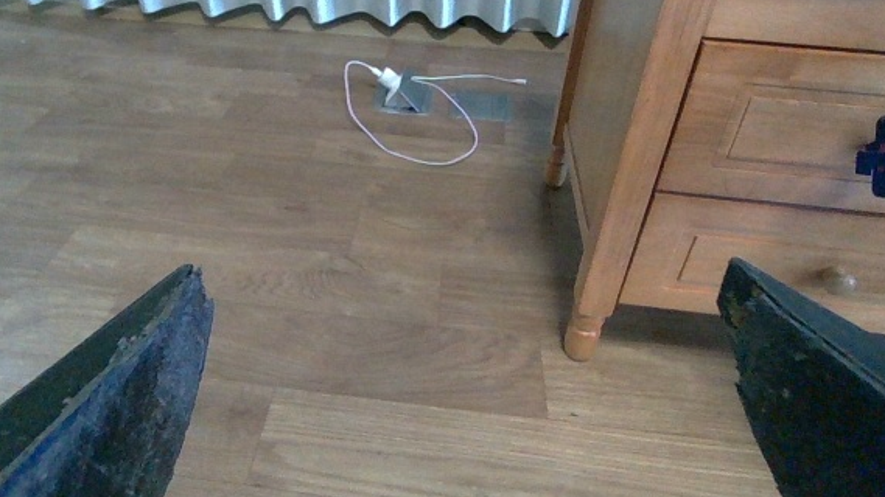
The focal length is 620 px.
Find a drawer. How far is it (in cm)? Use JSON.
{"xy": [775, 121], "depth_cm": 51.8}
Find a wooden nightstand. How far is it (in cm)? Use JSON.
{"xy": [730, 75], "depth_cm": 50.1}
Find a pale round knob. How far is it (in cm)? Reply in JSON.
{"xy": [840, 281], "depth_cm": 58.3}
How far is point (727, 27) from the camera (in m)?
0.478
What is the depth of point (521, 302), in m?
0.827
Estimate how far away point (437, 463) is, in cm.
62.9
